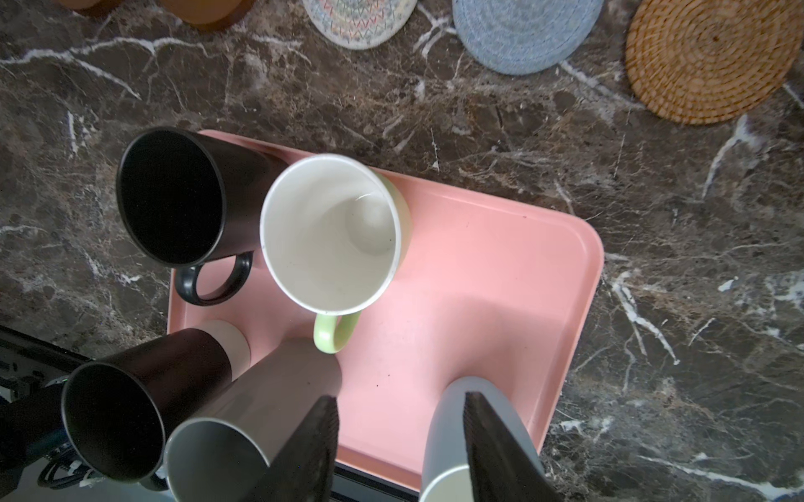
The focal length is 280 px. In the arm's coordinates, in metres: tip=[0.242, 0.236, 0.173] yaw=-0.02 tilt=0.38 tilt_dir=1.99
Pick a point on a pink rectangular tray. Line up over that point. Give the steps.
Pink rectangular tray: pixel (481, 309)
Where the gripper would land: (433, 288)
Error right in the picture ~ 0.042 m
Error up in the picture ~ -0.016 m
Picture right, in the arm's axes = (cos(yaw), sin(yaw)) = (cos(-0.02), sin(-0.02)) = (1.000, -0.020)
Picture up, in the arm's axes = (-sin(yaw), cos(yaw)) = (0.020, 1.000)
Move = error right * picture right + error up * picture up = 0.042 * (1.000, -0.020) + (-0.016) * (0.020, 1.000) = (0.042, -0.017) m
Target = tip + move = (0.242, 0.236) + (0.042, -0.017) = (0.284, 0.219) m
Distance to move = sqrt(0.042**2 + (-0.017)**2) = 0.045 m
Lined up to begin with (within 0.02 m)? 0.045 >= 0.02, so no
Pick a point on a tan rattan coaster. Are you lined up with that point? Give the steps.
Tan rattan coaster: pixel (710, 53)
Where the gripper would land: (433, 288)
Error right in the picture ~ 0.192 m
Error up in the picture ~ 0.168 m
Picture right, in the arm's axes = (cos(yaw), sin(yaw)) = (cos(-0.02), sin(-0.02)) = (1.000, -0.020)
Picture up, in the arm's axes = (-sin(yaw), cos(yaw)) = (0.020, 1.000)
Move = error right * picture right + error up * picture up = 0.192 * (1.000, -0.020) + 0.168 * (0.020, 1.000) = (0.195, 0.164) m
Target = tip + move = (0.242, 0.236) + (0.195, 0.164) = (0.437, 0.400) m
Distance to move = sqrt(0.195**2 + 0.164**2) = 0.255 m
Lined up (within 0.02 m)? 0.255 >= 0.02, so no
